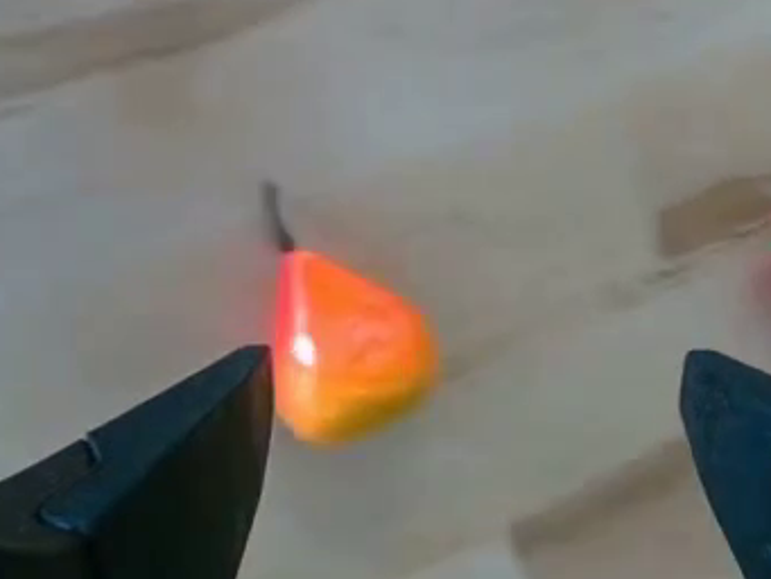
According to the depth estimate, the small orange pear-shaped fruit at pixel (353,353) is 5 inches from the camera.
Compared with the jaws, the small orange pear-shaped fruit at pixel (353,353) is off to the left.
